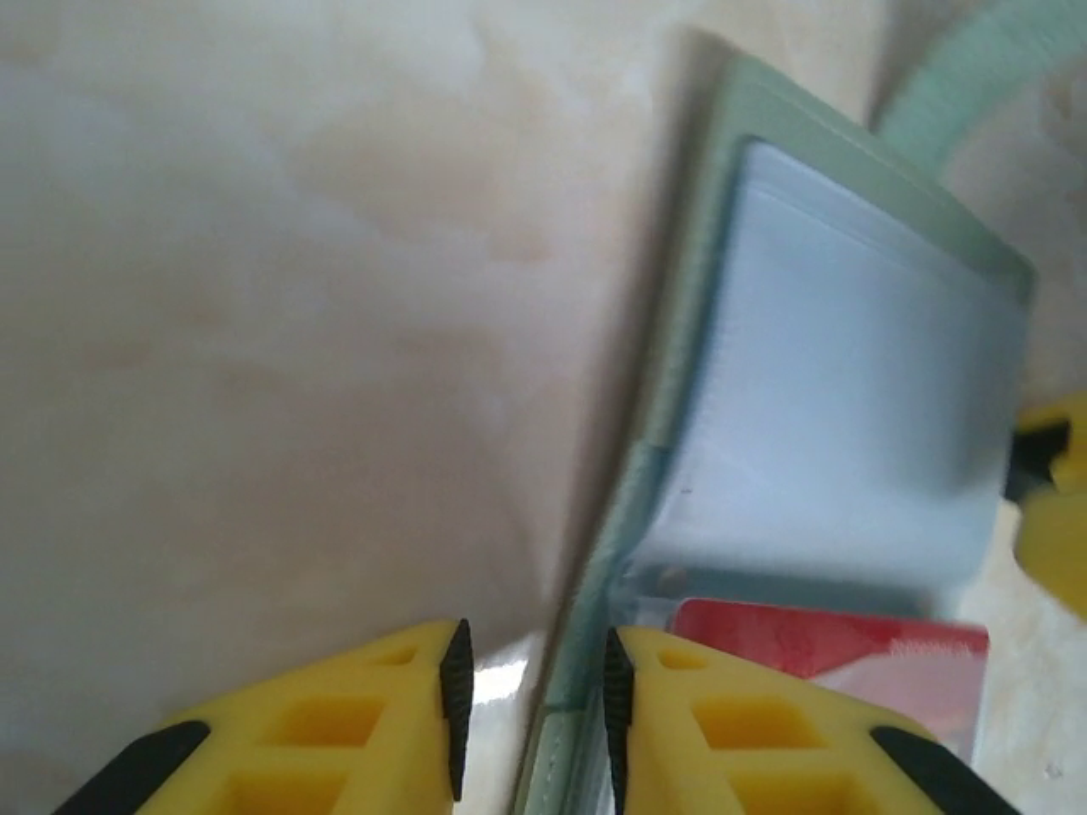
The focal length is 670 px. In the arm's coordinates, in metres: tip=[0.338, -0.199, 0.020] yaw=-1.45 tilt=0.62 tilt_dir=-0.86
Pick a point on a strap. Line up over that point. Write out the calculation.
Strap: pixel (985, 77)
Going straight down, the gripper lands at: (516, 639)
Offset right in the image ≈ 0.106 m
Offset up in the image ≈ 0.097 m
Image right, in the arm's axes = (cos(yaw), sin(yaw)) = (cos(-1.45), sin(-1.45)) = (0.121, -0.993)
Image up, in the arm's axes = (-sin(yaw), cos(yaw)) = (0.993, 0.121)
Move = offset right * image right + offset up * image up = 0.106 * (0.121, -0.993) + 0.097 * (0.993, 0.121) = (0.109, -0.094) m
Target = tip + move = (0.338, -0.199) + (0.109, -0.094) = (0.447, -0.293) m
Length of the move = sqrt(0.109^2 + (-0.094)^2) = 0.144 m
Already lined up (within 0.02 m)? 0.144 >= 0.02, so no
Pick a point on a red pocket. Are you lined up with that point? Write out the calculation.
Red pocket: pixel (816, 644)
Going straight down, the gripper lands at: (516, 639)
Offset right in the image ≈ 0.049 m
Offset up in the image ≈ -0.007 m
Image right, in the arm's axes = (cos(yaw), sin(yaw)) = (cos(-1.45), sin(-1.45)) = (0.121, -0.993)
Image up, in the arm's axes = (-sin(yaw), cos(yaw)) = (0.993, 0.121)
Move = offset right * image right + offset up * image up = 0.049 * (0.121, -0.993) + (-0.007) * (0.993, 0.121) = (-0.001, -0.050) m
Target = tip + move = (0.338, -0.199) + (-0.001, -0.050) = (0.337, -0.249) m
Length of the move = sqrt((-0.001)^2 + (-0.050)^2) = 0.050 m
Lined up (within 0.02 m)? 0.050 >= 0.02, so no
